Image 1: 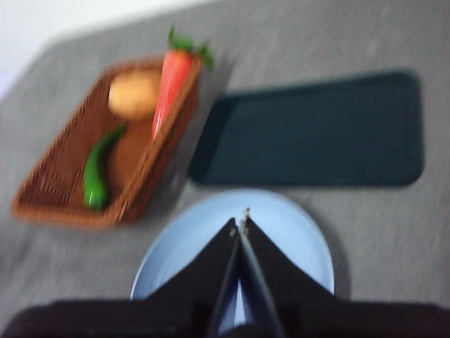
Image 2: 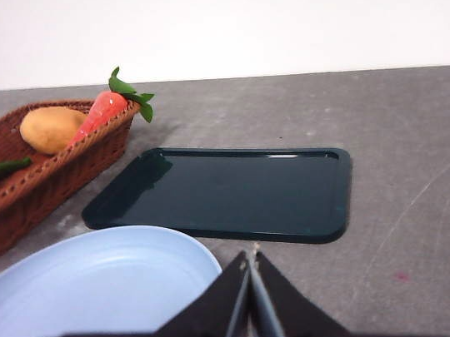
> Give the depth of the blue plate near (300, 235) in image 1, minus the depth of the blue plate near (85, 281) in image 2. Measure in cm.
4.8 cm
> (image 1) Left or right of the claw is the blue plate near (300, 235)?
Right
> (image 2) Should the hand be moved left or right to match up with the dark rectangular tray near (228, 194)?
Left
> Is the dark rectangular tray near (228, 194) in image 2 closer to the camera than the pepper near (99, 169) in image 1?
Yep
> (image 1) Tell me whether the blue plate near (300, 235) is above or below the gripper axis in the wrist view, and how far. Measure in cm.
Down 13.1 cm
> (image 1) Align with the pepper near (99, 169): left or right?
Left
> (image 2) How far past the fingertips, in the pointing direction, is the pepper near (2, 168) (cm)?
32.3 cm
